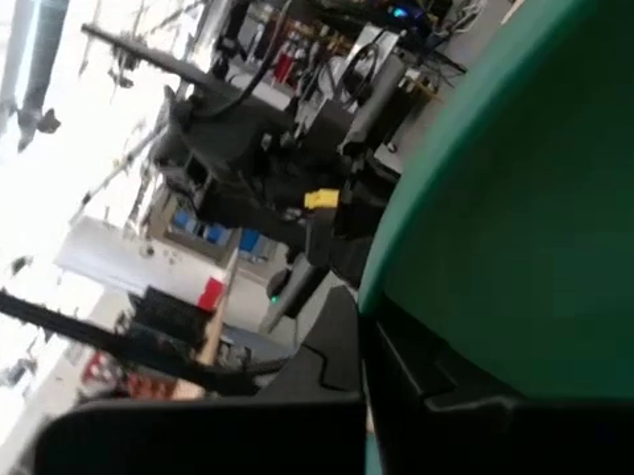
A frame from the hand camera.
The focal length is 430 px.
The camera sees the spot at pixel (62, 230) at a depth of 3.507 m.
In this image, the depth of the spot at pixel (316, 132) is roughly 0.392 m.
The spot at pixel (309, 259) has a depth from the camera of 0.376 m.
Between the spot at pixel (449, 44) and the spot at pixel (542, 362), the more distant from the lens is the spot at pixel (449, 44).
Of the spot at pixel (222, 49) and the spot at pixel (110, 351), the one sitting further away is the spot at pixel (222, 49).
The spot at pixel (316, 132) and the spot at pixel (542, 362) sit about 0.296 m from each other.
